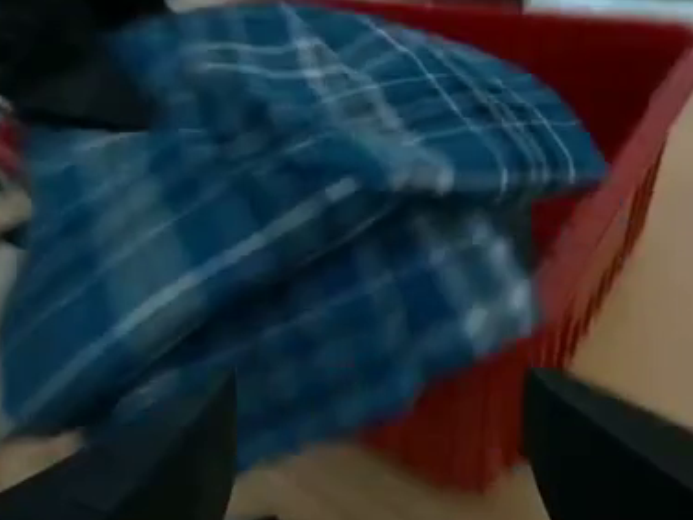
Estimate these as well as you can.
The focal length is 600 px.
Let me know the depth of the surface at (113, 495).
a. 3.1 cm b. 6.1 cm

b

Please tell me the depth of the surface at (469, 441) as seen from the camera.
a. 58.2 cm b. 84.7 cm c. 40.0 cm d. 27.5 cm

c

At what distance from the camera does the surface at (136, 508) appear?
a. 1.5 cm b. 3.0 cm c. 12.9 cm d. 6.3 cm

d

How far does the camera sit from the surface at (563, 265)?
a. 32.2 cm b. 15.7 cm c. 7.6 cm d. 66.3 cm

a

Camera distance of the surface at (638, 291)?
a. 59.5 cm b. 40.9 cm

a

